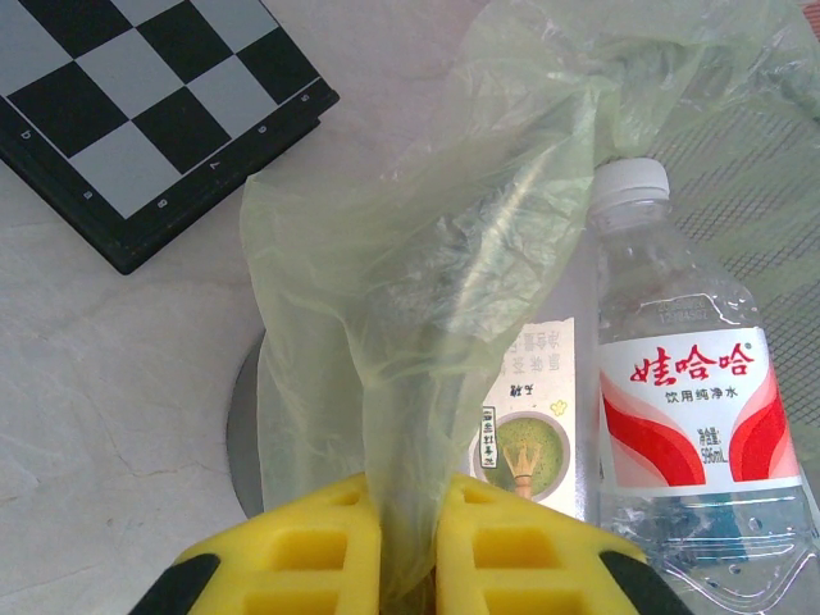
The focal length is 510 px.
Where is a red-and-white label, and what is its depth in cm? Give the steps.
Position in the image: (693, 422)
Opposite edges: (601, 424), (782, 405)
Apparent size = √((782 − 601)² + (424 − 405)²) = 182 px
True size ≈ 5.4 cm
Distance = focal length × true size ÷ apparent size = 510 × 5.4 ÷ 182 = 15.1 cm
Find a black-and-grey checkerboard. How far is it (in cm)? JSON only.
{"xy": [144, 108], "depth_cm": 28.7}
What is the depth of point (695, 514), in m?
0.141
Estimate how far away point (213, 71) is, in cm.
30.8
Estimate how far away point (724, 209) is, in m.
0.210
